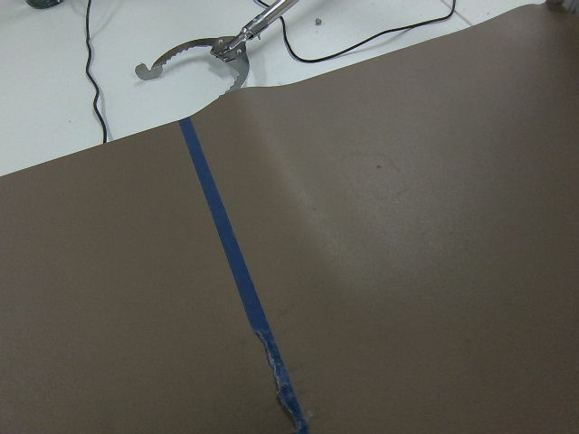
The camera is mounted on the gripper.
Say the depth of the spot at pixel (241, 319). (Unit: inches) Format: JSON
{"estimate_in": 10}
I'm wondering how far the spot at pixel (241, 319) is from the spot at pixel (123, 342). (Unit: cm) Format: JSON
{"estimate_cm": 7}
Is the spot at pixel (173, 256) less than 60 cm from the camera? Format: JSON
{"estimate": true}
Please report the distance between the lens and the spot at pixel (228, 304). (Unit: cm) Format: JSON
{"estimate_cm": 26}
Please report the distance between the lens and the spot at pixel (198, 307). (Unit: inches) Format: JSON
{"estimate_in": 10}
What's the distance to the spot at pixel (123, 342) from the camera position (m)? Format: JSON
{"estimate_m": 0.25}
